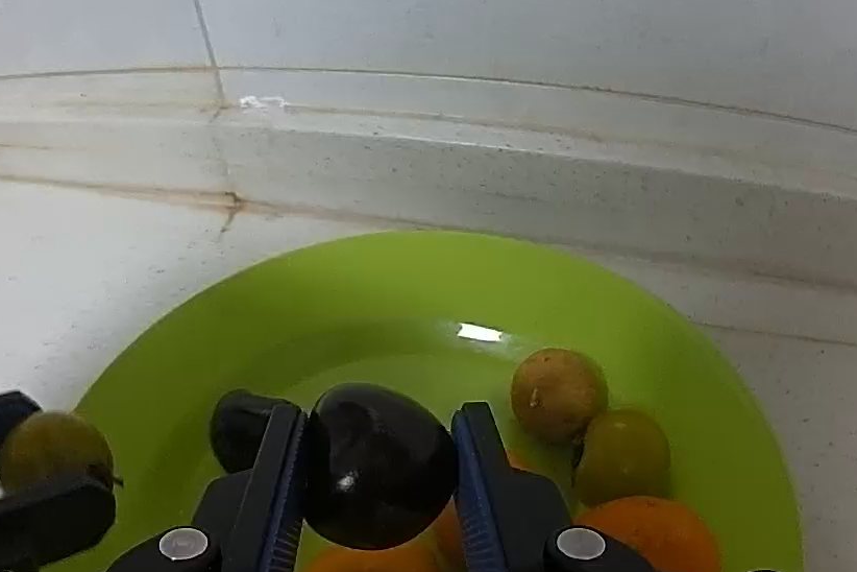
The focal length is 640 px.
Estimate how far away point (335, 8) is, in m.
0.223
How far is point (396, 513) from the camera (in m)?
0.102
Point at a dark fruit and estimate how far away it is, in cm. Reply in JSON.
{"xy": [378, 461], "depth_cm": 10.2}
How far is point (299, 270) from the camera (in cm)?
22.6
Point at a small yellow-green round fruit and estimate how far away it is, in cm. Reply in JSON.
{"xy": [558, 390], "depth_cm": 16.7}
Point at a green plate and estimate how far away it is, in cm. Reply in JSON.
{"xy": [424, 315], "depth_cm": 21.4}
